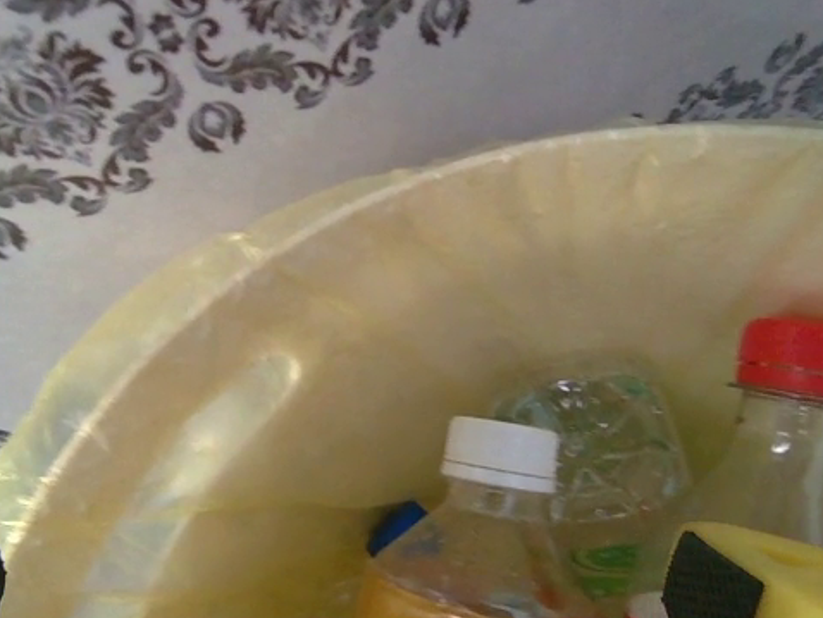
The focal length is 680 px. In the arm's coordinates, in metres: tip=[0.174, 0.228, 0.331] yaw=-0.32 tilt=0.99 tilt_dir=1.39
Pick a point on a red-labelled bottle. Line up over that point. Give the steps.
Red-labelled bottle: at (801, 475)
Where the gripper would land: (401, 614)
Offset right in the image ~ 0.099 m
Offset up in the image ~ 0.030 m
Image right, in the arm's axes = (cos(yaw), sin(yaw)) = (cos(-0.32), sin(-0.32)) = (0.949, -0.315)
Image up, in the arm's axes = (-sin(yaw), cos(yaw)) = (0.315, 0.949)
Move = offset right * image right + offset up * image up = 0.099 * (0.949, -0.315) + 0.030 * (0.315, 0.949) = (0.103, -0.003) m
New position = tip + move = (0.174, 0.228) + (0.103, -0.003) = (0.277, 0.225) m
Length of the move = sqrt(0.103**2 + (-0.003)**2) = 0.103 m
Already lined up (within 0.02 m)? 0.103 >= 0.02, so no
